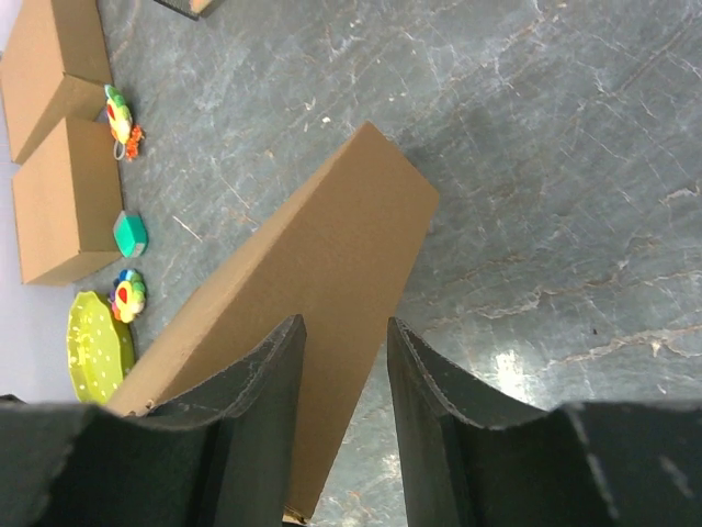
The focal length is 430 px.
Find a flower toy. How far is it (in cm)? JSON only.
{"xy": [127, 296], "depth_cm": 55.8}
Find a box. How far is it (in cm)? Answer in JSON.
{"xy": [55, 66], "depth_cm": 56.2}
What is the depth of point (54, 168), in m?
0.578
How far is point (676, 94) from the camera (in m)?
0.213
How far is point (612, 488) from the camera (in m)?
0.030
